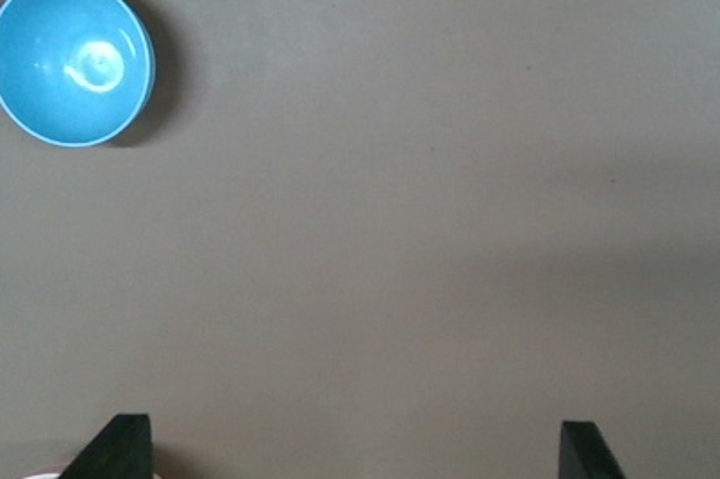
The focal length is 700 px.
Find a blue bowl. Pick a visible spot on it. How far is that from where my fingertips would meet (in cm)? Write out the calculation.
Where the fingertips would meet: pixel (356, 455), depth ≈ 16.4 cm
Blue bowl: pixel (66, 50), depth ≈ 58.1 cm
Forward = object depth - fingertip depth = 58.1 - 16.4 = 41.7 cm
Right of the fingertips ≈ -27.1 cm
Down from the fingertips ≈ -18.3 cm
Distance = sqrt(forward^2 + right^2 + down^2) = sqrt(41.7^2 + (-27.1)^2 + (-18.3)^2) = 53.0 cm
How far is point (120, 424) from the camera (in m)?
0.141
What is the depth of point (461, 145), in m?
0.597
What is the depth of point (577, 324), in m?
0.616
